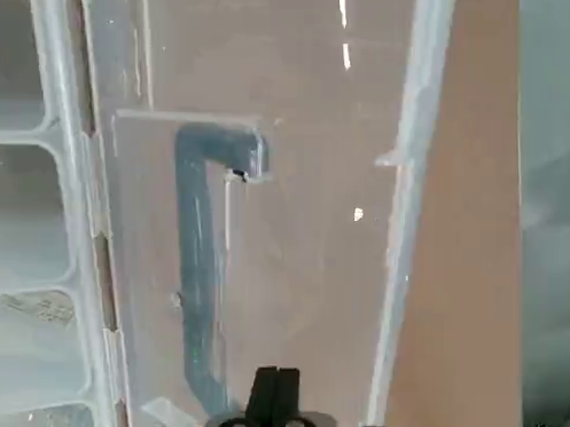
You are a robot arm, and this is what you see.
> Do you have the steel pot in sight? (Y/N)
N.
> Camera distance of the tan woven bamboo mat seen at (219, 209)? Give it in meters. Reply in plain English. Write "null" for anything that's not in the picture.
null
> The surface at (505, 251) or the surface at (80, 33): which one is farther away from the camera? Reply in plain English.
That would be the surface at (505, 251).
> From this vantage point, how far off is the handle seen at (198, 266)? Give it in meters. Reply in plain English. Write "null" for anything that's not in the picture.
Estimated at 0.245 metres.
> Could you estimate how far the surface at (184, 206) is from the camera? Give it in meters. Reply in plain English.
That's 0.235 metres.
